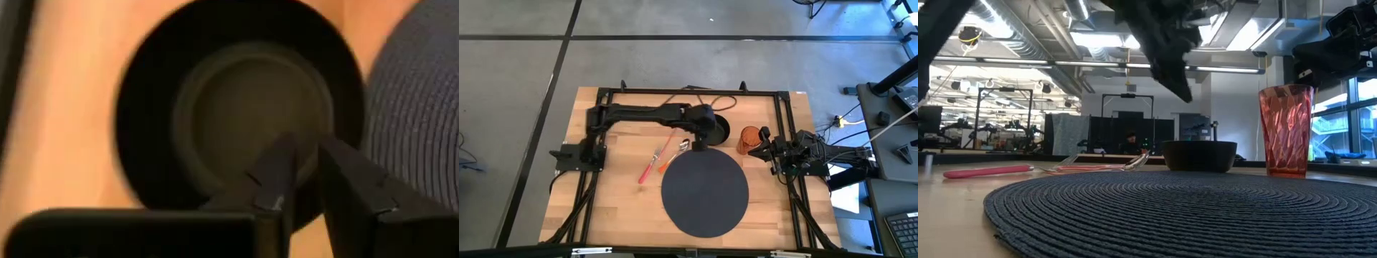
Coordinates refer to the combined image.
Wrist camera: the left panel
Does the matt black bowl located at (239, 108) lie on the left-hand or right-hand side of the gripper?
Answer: left
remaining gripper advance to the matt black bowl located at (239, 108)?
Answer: 13.0 centimetres
